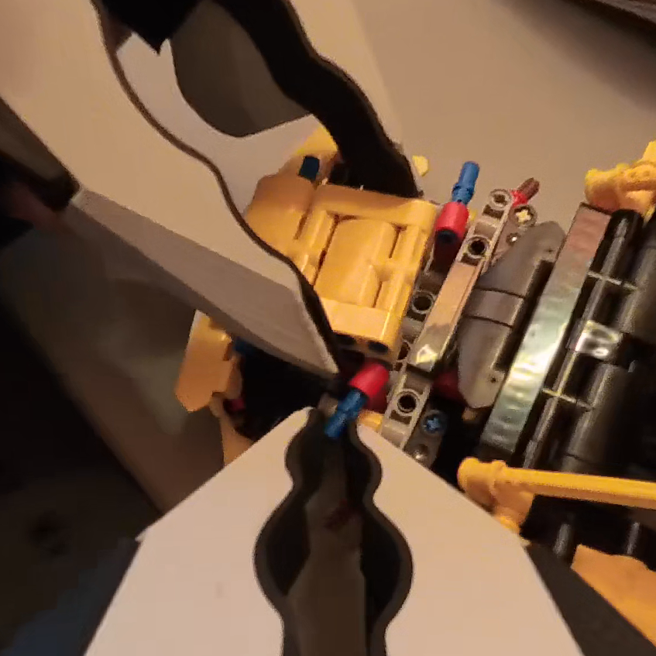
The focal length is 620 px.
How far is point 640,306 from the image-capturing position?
0.455 feet

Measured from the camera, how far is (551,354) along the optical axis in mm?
139

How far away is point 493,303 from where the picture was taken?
0.149m

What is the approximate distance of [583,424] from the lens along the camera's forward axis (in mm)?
130

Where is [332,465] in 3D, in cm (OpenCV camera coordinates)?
(0.1, 3.9, 16.9)

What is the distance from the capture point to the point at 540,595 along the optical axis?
7.8cm

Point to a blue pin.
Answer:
(344, 411)

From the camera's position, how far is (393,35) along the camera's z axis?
251 millimetres

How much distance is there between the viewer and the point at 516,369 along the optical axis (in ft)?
0.454

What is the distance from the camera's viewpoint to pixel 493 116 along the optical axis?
9.14 inches

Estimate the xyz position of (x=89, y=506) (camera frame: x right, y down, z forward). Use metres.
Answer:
(-0.062, 0.047, 0.156)

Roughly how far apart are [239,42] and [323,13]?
0.025 meters
